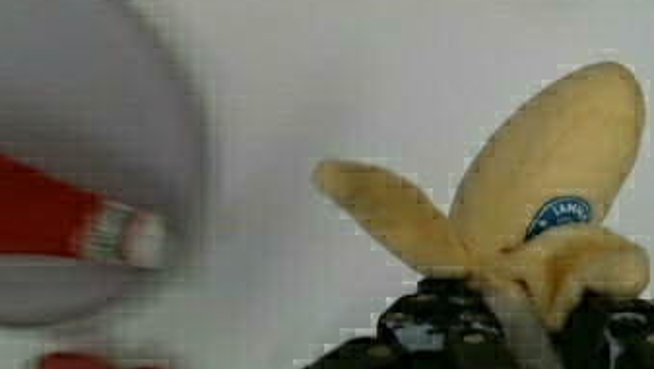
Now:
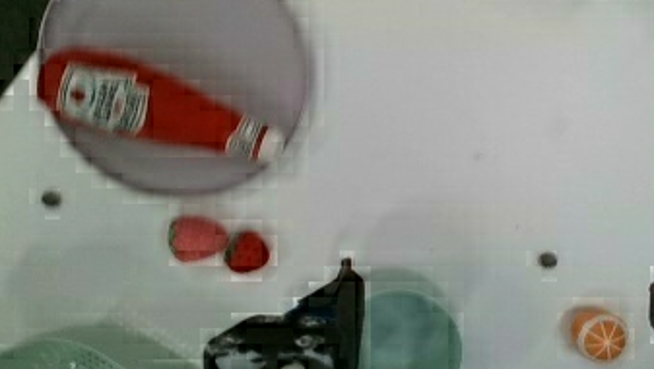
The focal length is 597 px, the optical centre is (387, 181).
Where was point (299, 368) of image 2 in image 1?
on the gripper
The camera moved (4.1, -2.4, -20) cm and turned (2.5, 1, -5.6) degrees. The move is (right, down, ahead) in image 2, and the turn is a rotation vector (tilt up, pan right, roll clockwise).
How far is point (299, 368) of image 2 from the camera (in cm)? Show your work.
Same point in image 1: it moves with the camera, so can't triangulate
Depth by eye ≈ 10.2 cm
